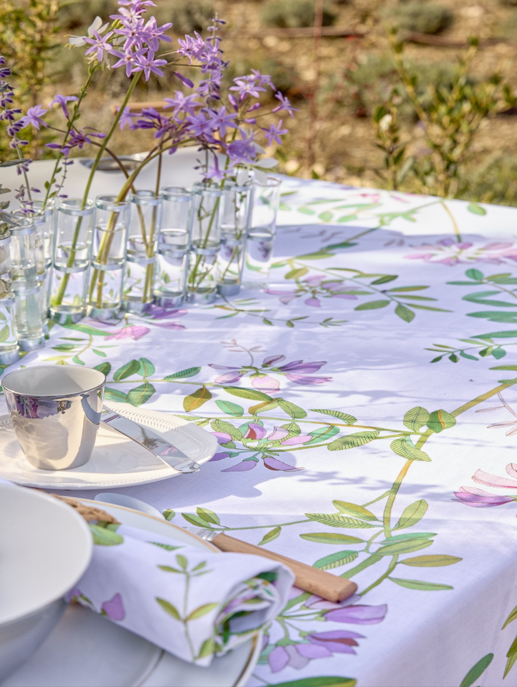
The range from the camera to the silver knife is 952 mm.
From the wooden-handled utensil near x=298, y=569 to the silver knife near x=150, y=441 it is 198 mm.
The distance between the lens and the glass bud vase near x=71, y=260 is 1275 mm.
The additional distance from the camera to the spot at pixel x=67, y=218, beyond the printed napkin near x=180, y=592, is 556 mm.
The glass bud vase near x=71, y=260 lies at a distance from the spot at pixel x=67, y=218 of about 47 mm.
Measured from the camera, the farther of the spot at pixel x=425, y=261 and the wooden-handled utensil is the spot at pixel x=425, y=261.
